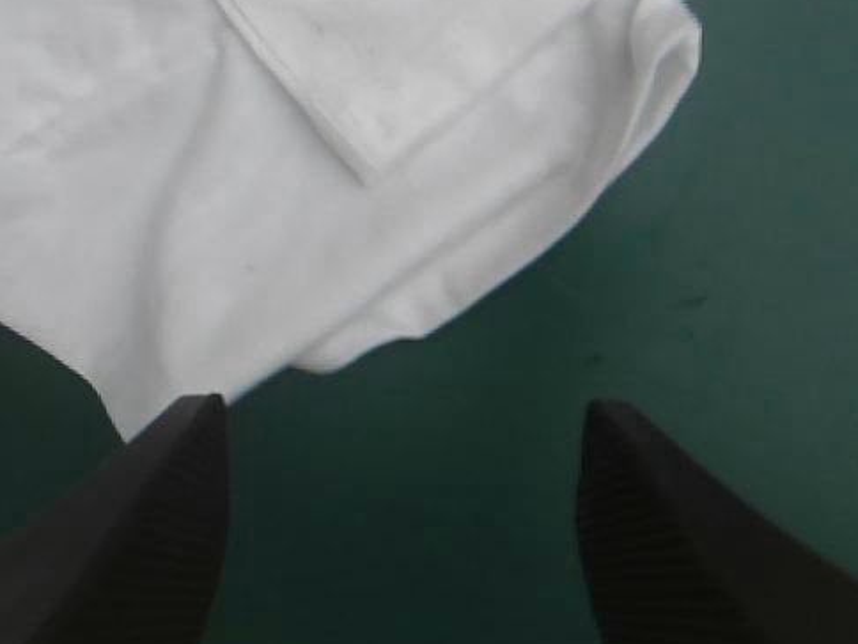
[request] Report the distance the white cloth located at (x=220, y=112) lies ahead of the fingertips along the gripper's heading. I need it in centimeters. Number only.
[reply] 15.7
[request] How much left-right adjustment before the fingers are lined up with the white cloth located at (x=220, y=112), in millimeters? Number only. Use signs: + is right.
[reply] -54
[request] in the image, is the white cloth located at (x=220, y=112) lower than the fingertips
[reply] no
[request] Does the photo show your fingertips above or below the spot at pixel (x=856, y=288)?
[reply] below
